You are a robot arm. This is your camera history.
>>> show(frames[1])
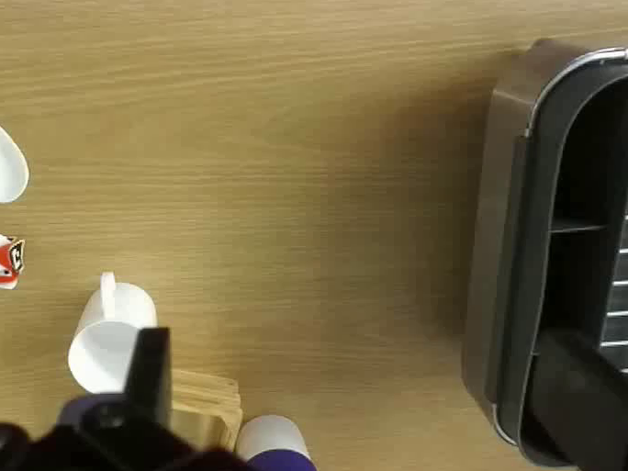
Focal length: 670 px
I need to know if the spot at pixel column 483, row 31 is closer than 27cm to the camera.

no

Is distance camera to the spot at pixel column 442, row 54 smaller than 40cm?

no

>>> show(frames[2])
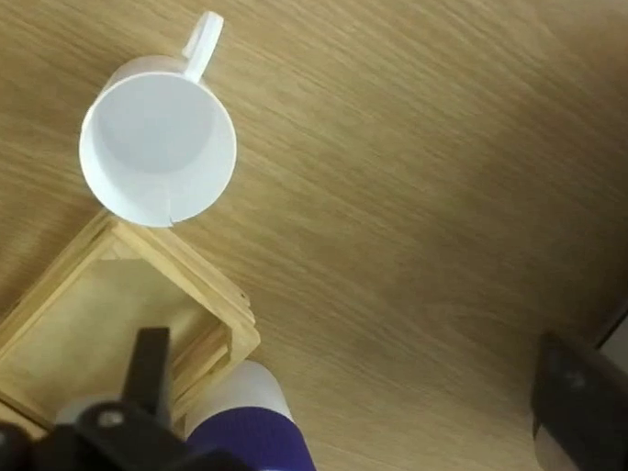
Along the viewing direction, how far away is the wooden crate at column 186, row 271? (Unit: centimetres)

36.9cm

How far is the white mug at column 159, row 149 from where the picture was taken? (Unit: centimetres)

31.6cm

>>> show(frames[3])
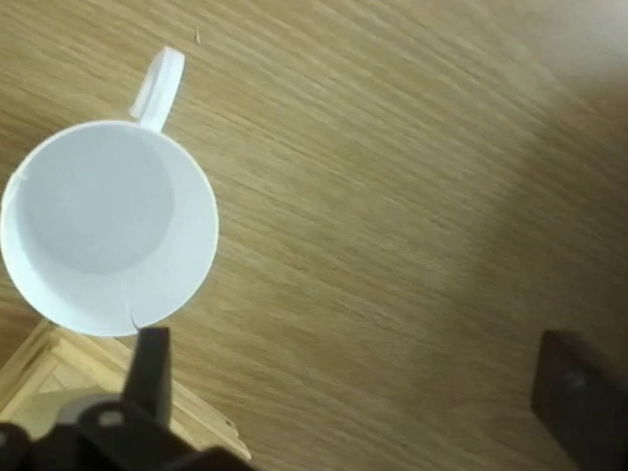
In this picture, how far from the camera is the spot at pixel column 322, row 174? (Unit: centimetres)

32.2cm

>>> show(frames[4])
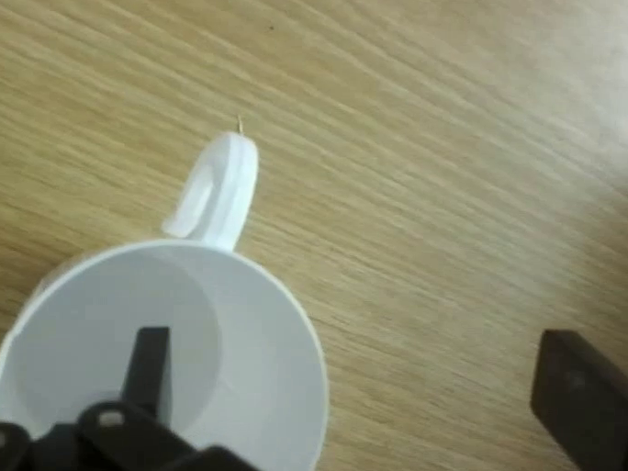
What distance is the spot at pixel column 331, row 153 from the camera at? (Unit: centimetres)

23.3cm

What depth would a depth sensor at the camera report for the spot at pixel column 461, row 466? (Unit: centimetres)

25.5cm

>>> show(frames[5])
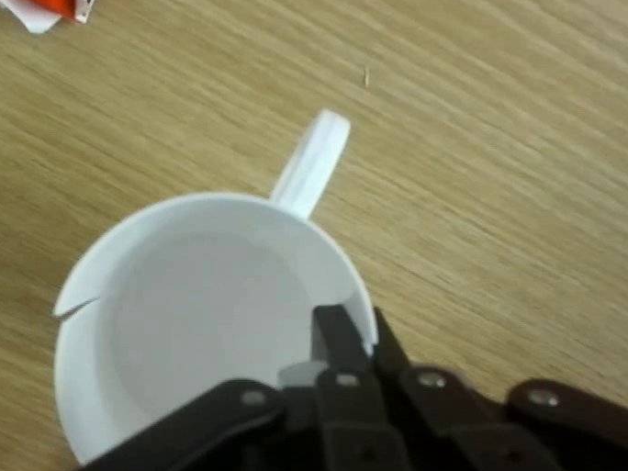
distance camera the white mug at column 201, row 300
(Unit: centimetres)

18.0cm

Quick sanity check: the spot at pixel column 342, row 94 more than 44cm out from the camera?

no

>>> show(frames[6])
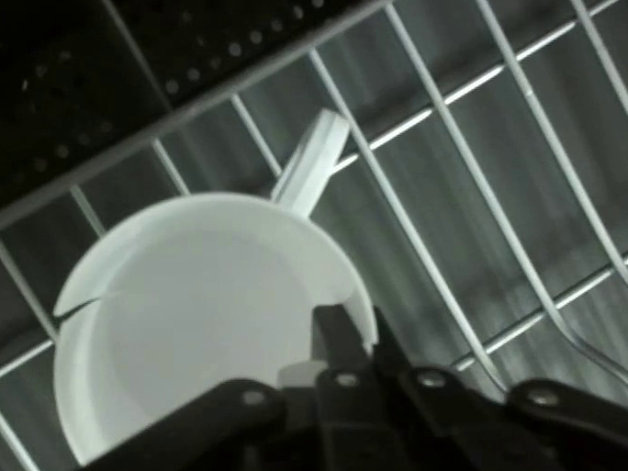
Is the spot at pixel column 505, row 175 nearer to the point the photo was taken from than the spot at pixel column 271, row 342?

no

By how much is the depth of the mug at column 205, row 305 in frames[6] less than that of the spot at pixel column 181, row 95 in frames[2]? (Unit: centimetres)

11.9cm

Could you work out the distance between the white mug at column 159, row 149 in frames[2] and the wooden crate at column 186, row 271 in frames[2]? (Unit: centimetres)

8.1cm

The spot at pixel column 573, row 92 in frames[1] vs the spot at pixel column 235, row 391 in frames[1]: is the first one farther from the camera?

no

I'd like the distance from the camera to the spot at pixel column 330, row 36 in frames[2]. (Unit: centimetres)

38.2cm

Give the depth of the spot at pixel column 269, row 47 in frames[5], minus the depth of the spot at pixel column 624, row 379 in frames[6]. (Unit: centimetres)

-5.3cm

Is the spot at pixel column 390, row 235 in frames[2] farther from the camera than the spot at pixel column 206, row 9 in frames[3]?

yes

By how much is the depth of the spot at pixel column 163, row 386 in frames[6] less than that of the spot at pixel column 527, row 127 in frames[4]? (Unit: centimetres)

8.4cm

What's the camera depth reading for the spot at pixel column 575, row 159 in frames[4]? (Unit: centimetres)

27.2cm

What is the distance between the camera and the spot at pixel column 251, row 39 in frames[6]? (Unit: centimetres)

23.2cm

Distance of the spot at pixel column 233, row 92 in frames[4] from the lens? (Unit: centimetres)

21.9cm

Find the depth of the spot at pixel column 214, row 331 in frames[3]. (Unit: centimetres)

31.8cm

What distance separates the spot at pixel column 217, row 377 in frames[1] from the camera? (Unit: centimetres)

63.5cm

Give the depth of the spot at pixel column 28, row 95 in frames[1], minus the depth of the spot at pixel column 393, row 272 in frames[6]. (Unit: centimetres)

26.2cm

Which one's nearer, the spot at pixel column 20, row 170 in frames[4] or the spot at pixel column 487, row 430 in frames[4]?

the spot at pixel column 20, row 170 in frames[4]

